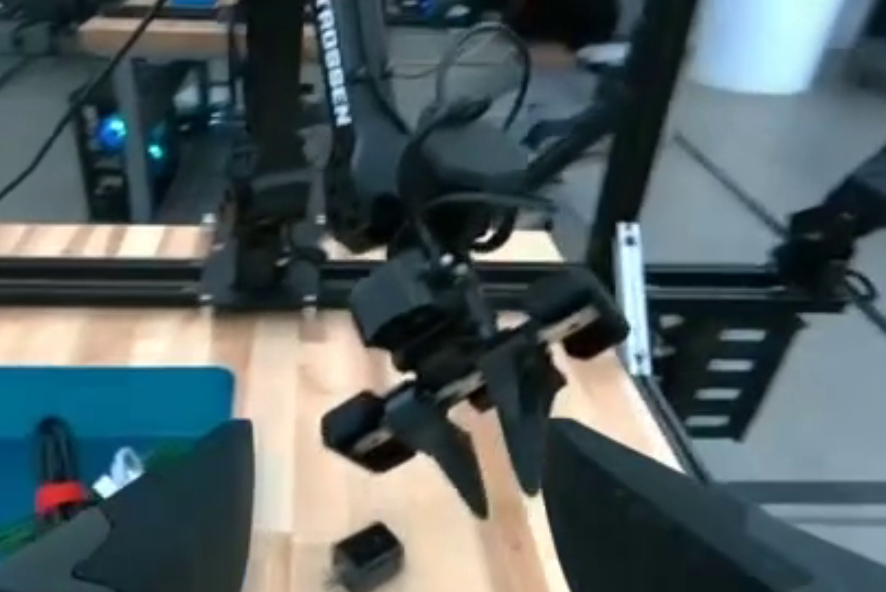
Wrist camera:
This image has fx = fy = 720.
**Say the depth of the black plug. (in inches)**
18.5

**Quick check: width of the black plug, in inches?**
2.0

